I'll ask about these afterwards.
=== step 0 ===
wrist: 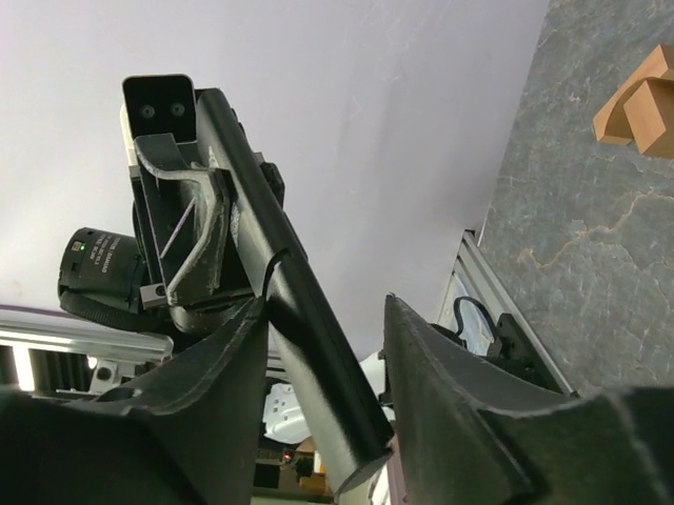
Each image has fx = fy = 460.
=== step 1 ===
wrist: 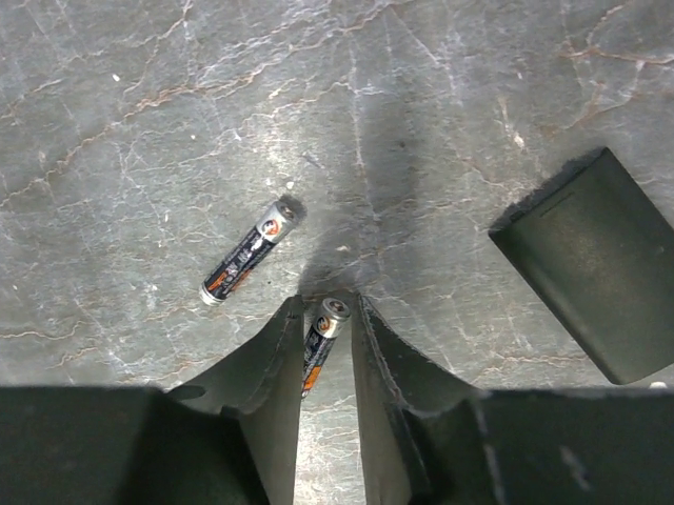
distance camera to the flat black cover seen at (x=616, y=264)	13 centimeters
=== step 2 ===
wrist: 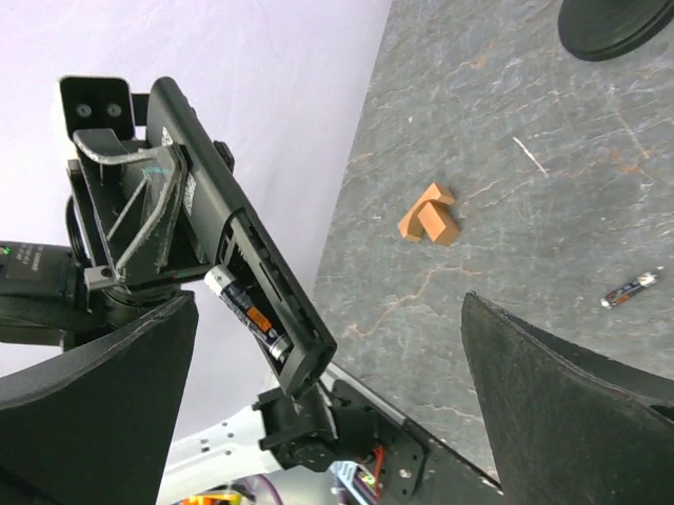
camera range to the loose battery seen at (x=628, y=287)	36 centimeters
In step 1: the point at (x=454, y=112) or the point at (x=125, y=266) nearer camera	The point at (x=454, y=112)
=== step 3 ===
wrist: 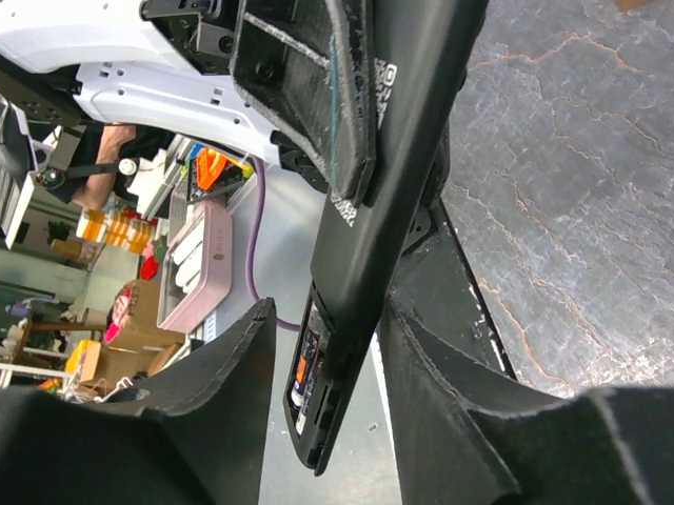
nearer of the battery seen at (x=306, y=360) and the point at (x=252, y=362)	The point at (x=252, y=362)
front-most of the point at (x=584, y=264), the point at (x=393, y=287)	The point at (x=584, y=264)
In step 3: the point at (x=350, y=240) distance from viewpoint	12 centimeters
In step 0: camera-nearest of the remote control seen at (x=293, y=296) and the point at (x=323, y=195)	The remote control seen at (x=293, y=296)
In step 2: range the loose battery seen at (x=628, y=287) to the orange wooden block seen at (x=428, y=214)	23 centimeters
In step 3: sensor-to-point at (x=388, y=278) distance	12 centimeters
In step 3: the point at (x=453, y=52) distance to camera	9 centimeters
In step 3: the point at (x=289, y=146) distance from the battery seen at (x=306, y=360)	29 centimeters
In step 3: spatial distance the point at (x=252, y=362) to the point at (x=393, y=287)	37 centimeters
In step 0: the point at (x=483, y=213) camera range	71 centimeters
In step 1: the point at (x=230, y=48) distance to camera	13 centimeters
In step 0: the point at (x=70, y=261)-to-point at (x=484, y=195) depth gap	40 centimeters
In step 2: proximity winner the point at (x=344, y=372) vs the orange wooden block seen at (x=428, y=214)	The orange wooden block seen at (x=428, y=214)
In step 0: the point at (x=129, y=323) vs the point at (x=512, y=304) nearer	The point at (x=129, y=323)
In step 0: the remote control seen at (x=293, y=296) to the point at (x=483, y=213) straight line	63 centimeters
